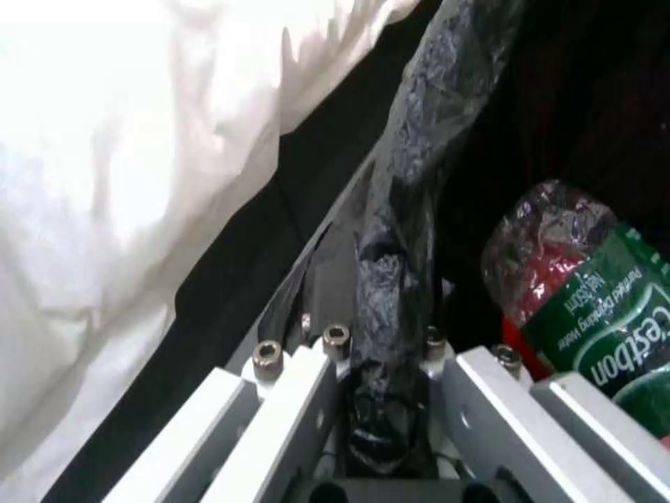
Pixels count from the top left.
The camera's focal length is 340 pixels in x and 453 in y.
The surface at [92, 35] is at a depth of 22.0 centimeters.
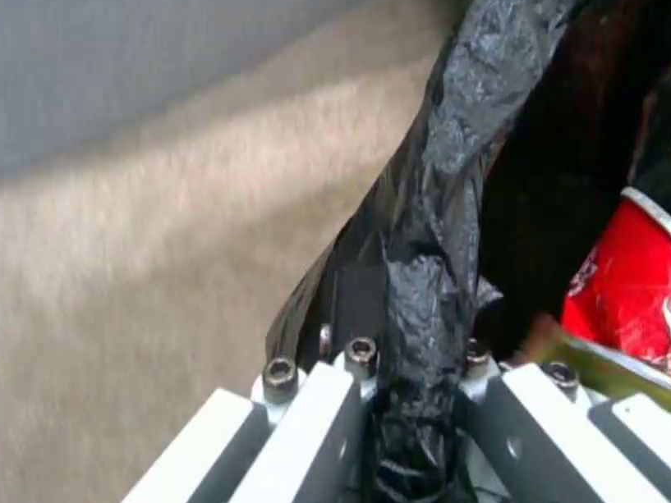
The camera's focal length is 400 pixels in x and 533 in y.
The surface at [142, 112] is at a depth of 42.4 centimeters.
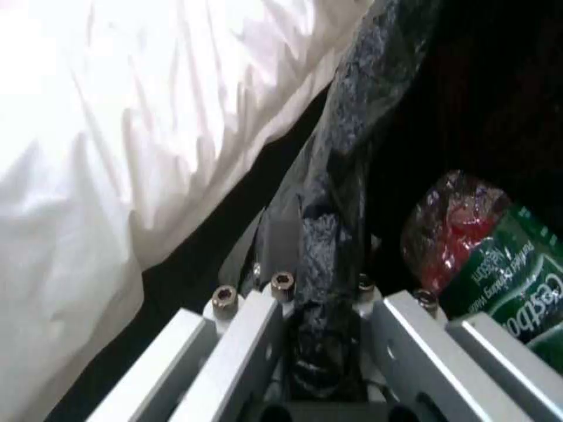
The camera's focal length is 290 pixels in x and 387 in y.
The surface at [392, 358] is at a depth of 8.4 centimeters.
